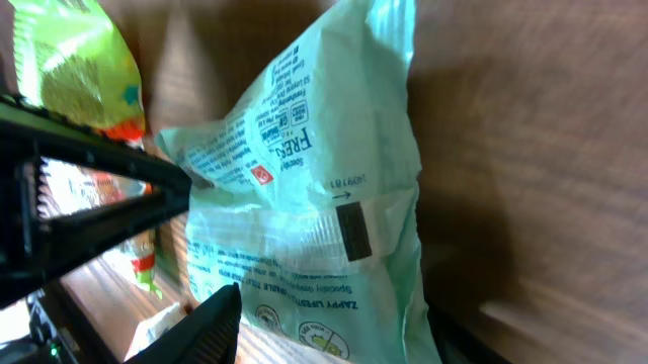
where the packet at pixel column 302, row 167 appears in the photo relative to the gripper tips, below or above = above
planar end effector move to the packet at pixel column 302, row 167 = 0.5 cm left, 4.0 cm up
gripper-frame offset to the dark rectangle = 0.7 cm right, 3.3 cm up, 0.6 cm back
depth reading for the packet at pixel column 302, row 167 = 8.3 cm
